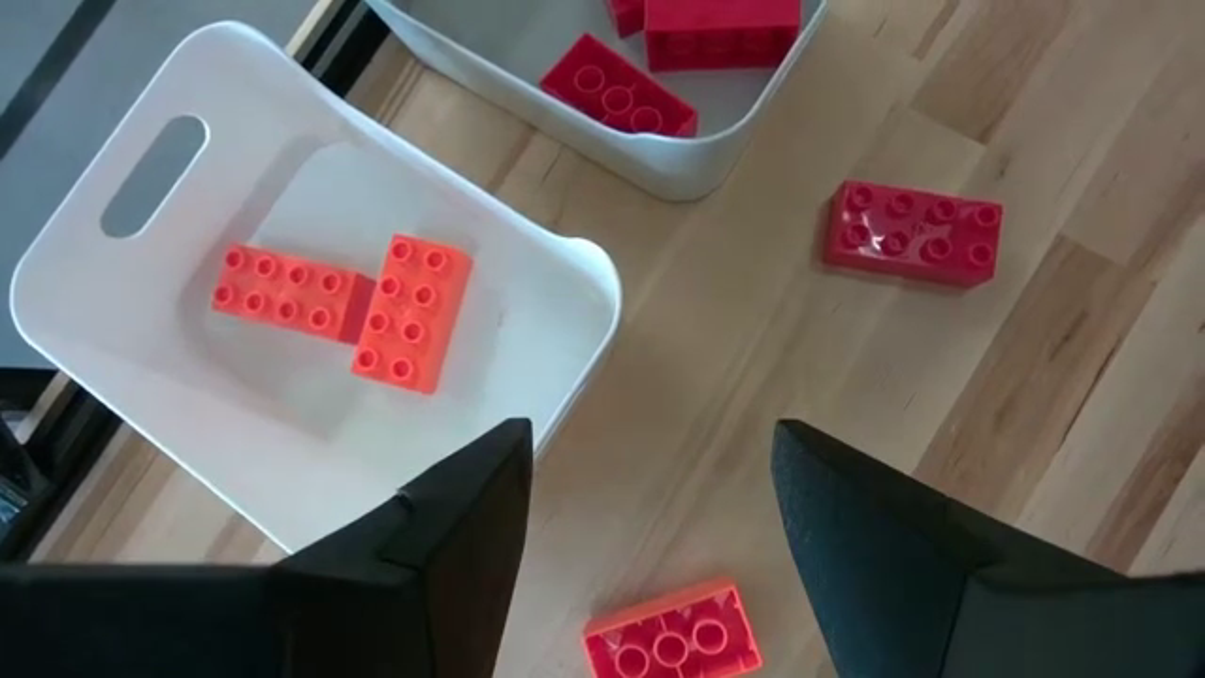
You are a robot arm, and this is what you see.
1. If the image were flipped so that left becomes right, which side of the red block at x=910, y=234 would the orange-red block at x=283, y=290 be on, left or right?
Right
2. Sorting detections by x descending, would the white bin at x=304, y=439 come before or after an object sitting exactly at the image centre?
After
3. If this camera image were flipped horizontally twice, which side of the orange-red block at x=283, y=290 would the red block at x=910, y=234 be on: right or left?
Right
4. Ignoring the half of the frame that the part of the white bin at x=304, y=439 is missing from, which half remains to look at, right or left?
Left
